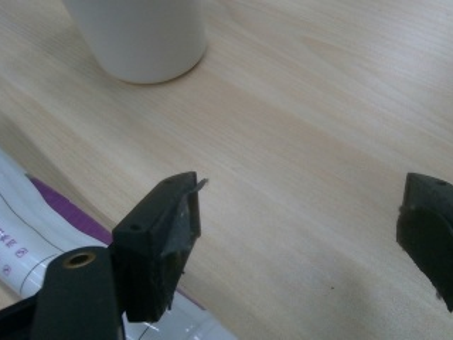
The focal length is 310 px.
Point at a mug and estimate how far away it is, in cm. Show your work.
Location: (142, 34)
Edge pixels: (87, 41), (205, 41)
Size in pixels = 205 − 87 = 118 px
Physical size ≈ 6.7 cm
Distance from the camera = focal length × physical size / size in pixels = 310 × 6.7 / 118 = 17.6 cm
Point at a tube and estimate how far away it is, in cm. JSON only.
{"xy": [6, 228], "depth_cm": 10.8}
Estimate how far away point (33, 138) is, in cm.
17.0
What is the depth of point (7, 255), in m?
0.103
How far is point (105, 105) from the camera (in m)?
0.183
